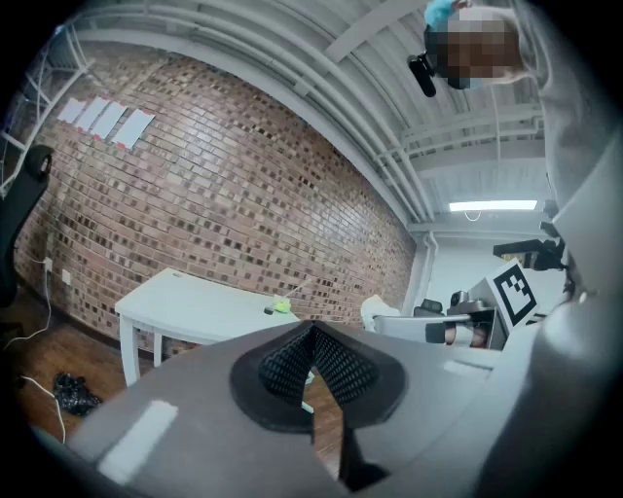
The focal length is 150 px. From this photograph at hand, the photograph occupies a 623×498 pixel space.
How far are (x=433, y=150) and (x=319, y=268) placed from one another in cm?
225.8

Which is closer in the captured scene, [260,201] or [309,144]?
[260,201]

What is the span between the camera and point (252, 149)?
3.138 ft

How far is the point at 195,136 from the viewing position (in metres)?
0.71

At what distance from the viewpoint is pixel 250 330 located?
1.683 feet

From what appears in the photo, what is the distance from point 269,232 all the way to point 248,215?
0.20 m

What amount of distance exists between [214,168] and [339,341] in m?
1.17

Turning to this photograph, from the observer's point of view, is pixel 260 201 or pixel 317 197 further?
pixel 317 197

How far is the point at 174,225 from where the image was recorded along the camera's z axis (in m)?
0.71

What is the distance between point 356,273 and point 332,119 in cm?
184.0

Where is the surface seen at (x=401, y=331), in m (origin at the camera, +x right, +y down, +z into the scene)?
(0.089, 0.081, 0.119)

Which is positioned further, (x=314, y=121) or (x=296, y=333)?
(x=314, y=121)

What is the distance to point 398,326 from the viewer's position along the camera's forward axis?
0.12 metres

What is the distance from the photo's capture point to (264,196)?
3.426 ft

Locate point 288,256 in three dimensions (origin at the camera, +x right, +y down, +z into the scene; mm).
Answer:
(-180, 66, 1190)

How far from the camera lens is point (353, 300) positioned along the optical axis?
172.0cm

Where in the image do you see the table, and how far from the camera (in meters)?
(194, 305), 0.482 meters

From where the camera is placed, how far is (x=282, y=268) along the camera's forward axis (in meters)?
1.16
